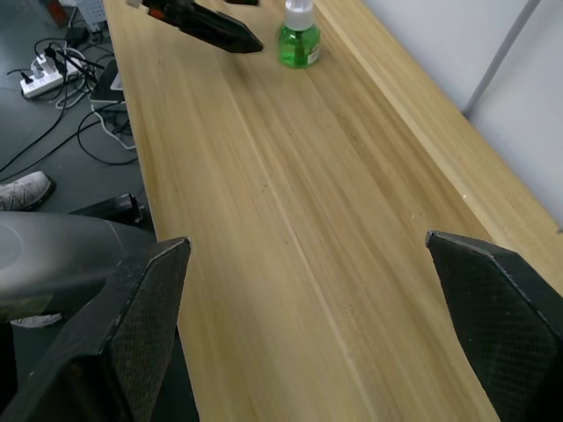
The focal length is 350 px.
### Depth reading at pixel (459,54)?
Roughly 30.7 centimeters from the viewpoint.

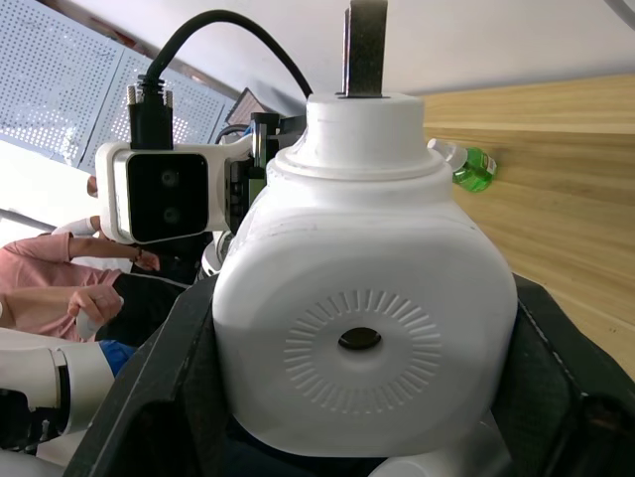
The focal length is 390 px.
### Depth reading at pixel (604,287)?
Roughly 27.5 centimeters from the viewpoint.

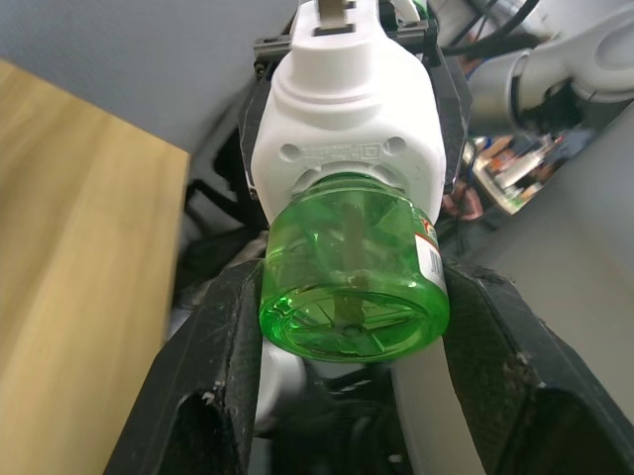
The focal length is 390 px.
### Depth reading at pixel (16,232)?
Roughly 31.2 centimeters from the viewpoint.

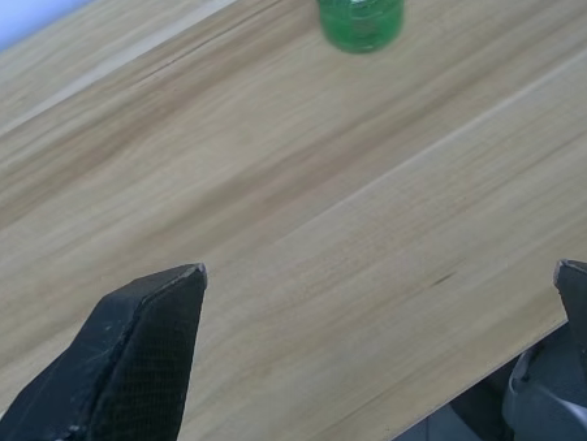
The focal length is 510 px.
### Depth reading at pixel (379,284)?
Roughly 23.1 centimeters from the viewpoint.

